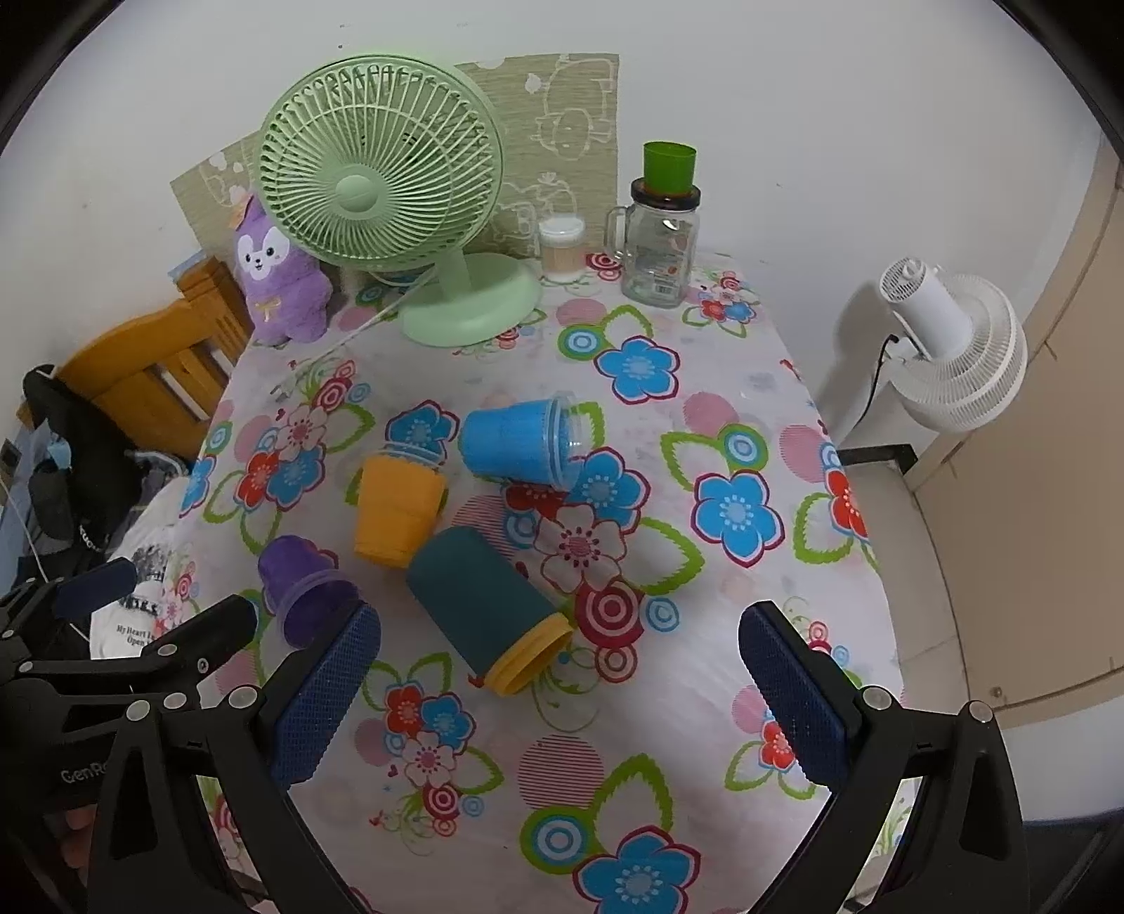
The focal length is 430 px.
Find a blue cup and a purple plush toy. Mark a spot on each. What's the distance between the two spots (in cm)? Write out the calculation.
Blue cup: at (536, 439), depth ≈ 30.5 cm
Purple plush toy: at (286, 290), depth ≈ 42.0 cm
Offset in the image plane ≈ 38.1 cm
Depth offset = 42.0 − 30.5 = 11.5 cm
Straight-line distance = √(offset in the image plane² + depth offset²) = √(38.1² + 11.5²) = 39.8 cm
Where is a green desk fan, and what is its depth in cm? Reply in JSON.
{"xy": [380, 157], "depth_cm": 22.4}
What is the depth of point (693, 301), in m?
0.471
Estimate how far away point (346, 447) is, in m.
0.391
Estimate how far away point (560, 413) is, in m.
0.314
